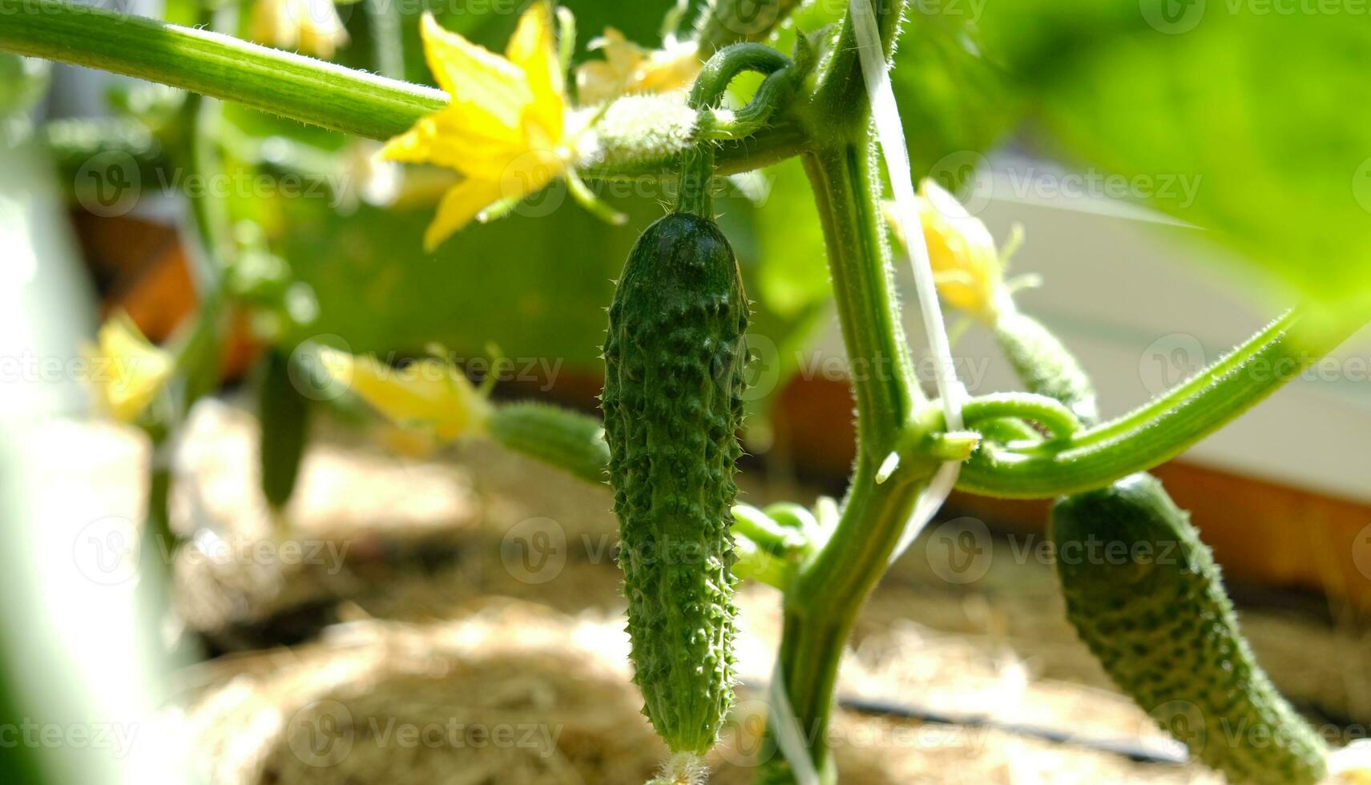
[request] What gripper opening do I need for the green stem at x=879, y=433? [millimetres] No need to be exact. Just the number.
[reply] 12
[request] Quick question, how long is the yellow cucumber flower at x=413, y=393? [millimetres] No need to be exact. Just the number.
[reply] 37
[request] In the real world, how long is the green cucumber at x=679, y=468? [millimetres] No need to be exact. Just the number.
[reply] 81
